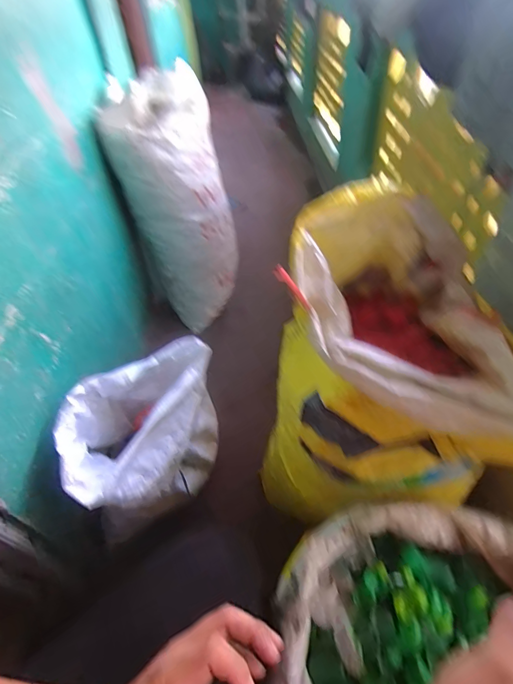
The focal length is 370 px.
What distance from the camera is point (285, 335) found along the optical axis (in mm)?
723

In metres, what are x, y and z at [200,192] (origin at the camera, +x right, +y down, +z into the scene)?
(-0.184, -0.493, 1.235)

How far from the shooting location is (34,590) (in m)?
0.814

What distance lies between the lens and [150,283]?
5.068 feet

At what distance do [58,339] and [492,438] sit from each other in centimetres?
83.0

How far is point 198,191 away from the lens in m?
1.235

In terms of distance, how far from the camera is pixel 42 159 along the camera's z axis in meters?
0.866

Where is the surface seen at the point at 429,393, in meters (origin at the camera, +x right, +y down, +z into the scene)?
(0.197, 0.059, 0.425)

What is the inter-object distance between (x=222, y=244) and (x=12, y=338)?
32.23 inches

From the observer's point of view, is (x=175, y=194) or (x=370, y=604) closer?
(x=370, y=604)

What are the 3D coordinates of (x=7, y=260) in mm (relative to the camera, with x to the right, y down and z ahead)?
(-466, -153, 700)

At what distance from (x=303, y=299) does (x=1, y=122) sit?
68.1 centimetres

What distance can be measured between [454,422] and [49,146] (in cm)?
103.4

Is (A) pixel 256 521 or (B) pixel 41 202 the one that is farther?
(A) pixel 256 521

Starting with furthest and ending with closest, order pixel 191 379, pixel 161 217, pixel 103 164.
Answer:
pixel 161 217, pixel 103 164, pixel 191 379

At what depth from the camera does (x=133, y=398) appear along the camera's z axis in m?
0.949

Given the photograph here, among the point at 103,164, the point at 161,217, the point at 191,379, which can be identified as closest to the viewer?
the point at 191,379

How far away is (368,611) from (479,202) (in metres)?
0.845

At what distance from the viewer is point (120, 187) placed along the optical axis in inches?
50.79

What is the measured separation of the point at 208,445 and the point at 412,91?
121.7 cm

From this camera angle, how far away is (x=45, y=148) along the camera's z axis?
2.908 ft

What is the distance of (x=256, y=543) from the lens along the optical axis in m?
1.011
